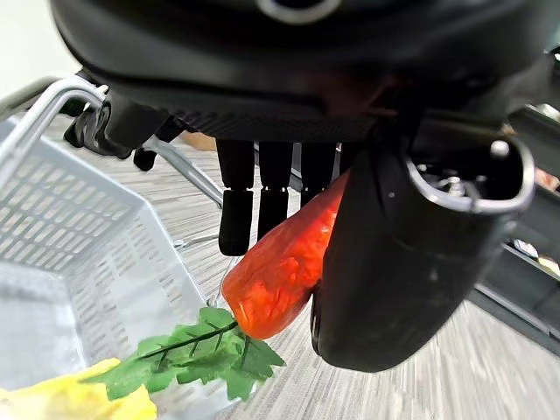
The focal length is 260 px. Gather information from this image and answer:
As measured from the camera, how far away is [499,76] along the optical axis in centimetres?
5.0

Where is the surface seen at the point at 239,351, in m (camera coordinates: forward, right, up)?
(0.125, -0.025, -0.060)

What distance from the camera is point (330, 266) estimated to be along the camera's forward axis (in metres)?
0.08

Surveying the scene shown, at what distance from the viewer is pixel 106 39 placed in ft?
0.14

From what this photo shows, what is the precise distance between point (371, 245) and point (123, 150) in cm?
21.3

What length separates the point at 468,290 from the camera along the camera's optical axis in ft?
0.21

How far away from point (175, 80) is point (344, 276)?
0.205 feet

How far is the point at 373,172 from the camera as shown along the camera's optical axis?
6.2cm

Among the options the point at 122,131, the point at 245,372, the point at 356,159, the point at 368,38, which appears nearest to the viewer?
the point at 368,38

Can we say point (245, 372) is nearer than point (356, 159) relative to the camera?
No

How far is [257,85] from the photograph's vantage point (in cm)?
5.1

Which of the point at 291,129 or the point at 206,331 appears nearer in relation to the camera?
the point at 291,129

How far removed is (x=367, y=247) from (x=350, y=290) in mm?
16

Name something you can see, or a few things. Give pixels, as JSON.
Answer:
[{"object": "carrot", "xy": [280, 262]}, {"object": "yellow vegetable", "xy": [69, 403]}]

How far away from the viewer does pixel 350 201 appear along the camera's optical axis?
0.07 meters

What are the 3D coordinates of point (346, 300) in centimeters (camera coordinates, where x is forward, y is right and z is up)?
(7.8, 1.6, -2.3)

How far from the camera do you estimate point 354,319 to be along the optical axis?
77 mm

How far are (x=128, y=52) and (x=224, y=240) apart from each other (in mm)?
114
